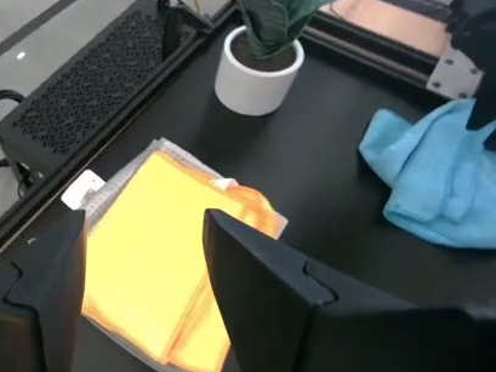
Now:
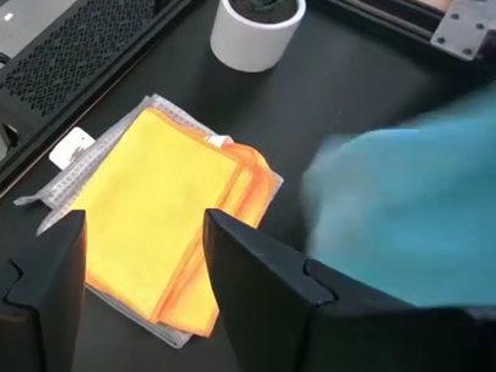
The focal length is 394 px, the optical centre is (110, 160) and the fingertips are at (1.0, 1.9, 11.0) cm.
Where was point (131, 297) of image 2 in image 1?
[140, 337]
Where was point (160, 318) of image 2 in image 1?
[169, 359]
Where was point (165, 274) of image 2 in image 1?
[174, 314]
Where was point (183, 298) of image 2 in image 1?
[192, 339]
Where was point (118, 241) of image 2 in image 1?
[127, 281]
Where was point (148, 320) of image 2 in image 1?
[157, 361]
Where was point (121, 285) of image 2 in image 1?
[130, 325]
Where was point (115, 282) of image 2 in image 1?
[124, 322]
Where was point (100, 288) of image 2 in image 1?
[109, 328]
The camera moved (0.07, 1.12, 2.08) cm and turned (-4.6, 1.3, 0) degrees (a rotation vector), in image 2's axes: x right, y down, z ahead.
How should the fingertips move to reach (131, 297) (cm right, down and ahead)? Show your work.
Match in image 1: (140, 337)
Lens distortion: small
Without the rotation = (140, 337) rotated by (4.6, -1.3, 0) degrees = (130, 300)
Parallax in y = 300 - 297 = 3 px, too small to triangulate
Depth by eye ~ 32.6 cm
Right of the camera = (x - centre x) * depth / focal length = (131 - 110) * 32.6 / 394 = 1.7 cm
Down from the camera = (y - centre y) * depth / focal length = (297 - 160) * 32.6 / 394 = 11.3 cm
Offset = (right, down, depth) - fingertips = (1.7, 11.3, 32.6) - (1.0, 1.9, 11.0) = (0.7, 9.4, 21.6) cm
If I closed now, would that point be between the fingertips? no
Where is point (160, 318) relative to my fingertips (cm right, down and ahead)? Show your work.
Match in image 1: (169, 359)
Lens distortion: small
Without the rotation = (169, 359) rotated by (4.6, -1.3, 0) degrees = (158, 320)
Parallax in x = 158 - 160 = -2 px, too small to triangulate
Depth by eye ~ 33.3 cm
Right of the camera = (x - centre x) * depth / focal length = (160 - 110) * 33.3 / 394 = 4.2 cm
Down from the camera = (y - centre y) * depth / focal length = (318 - 160) * 33.3 / 394 = 13.4 cm
Offset = (right, down, depth) - fingertips = (4.2, 13.4, 33.3) - (1.0, 1.9, 11.0) = (3.2, 11.5, 22.3) cm
If I closed now, would that point be between the fingertips? no
